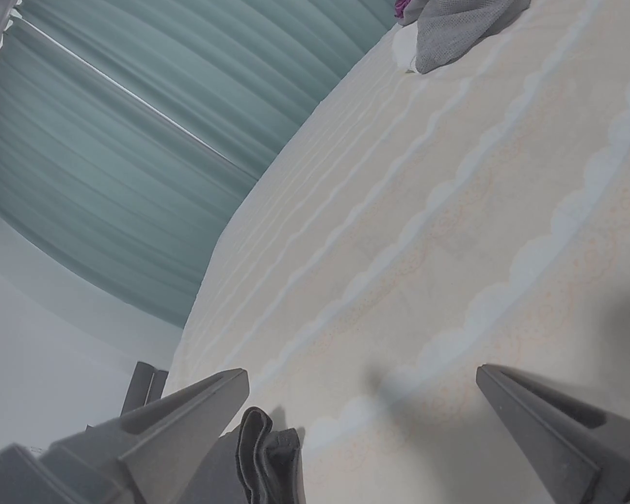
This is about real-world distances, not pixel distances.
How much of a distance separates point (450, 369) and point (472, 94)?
0.687 ft

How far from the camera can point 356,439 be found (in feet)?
0.349

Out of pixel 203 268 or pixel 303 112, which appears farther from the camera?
pixel 203 268

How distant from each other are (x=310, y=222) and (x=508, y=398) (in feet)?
0.885

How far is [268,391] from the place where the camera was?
0.644 feet

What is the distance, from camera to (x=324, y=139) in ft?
1.645

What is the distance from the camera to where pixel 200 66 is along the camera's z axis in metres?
1.153

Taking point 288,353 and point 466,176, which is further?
point 288,353

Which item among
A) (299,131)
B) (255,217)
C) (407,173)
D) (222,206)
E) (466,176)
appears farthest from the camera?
(222,206)

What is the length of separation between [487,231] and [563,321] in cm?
5.6

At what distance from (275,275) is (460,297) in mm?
241

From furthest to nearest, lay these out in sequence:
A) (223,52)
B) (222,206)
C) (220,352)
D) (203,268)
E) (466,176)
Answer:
(203,268), (222,206), (223,52), (220,352), (466,176)

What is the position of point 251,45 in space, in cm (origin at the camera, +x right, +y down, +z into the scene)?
(-38.2, -109.7, 111.9)

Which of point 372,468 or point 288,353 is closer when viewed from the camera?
point 372,468

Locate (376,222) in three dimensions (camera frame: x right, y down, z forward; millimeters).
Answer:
(47, -23, 189)

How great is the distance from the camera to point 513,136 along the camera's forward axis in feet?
0.366

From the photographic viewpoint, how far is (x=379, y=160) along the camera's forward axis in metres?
0.238

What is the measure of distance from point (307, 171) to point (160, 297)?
211.0 centimetres

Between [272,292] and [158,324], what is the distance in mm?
2375

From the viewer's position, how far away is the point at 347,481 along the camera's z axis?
96 millimetres

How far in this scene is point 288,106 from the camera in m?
1.324

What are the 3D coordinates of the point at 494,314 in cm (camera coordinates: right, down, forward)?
(7.1, 2.6, 8.3)

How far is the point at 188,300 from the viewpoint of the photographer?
81.28 inches
